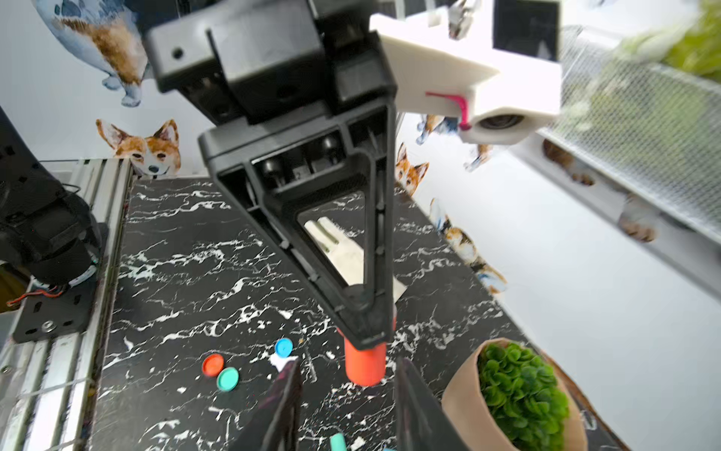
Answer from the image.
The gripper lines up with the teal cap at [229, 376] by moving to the left.
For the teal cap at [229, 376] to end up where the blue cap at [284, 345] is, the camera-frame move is 0.065 m to the right, 0.022 m up and 0.046 m forward.
